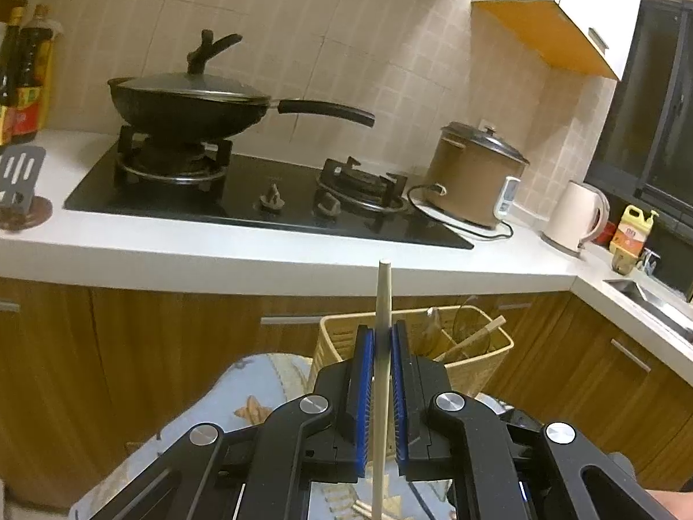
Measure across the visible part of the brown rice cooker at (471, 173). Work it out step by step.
Real size: about 24.9 cm
Endpoints: (432, 160), (517, 188)
Size in the image = sqrt((517 - 432)^2 + (188 - 160)^2) = 89 px
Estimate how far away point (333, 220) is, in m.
0.572
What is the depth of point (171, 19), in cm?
61.3
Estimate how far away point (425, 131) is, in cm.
114.1
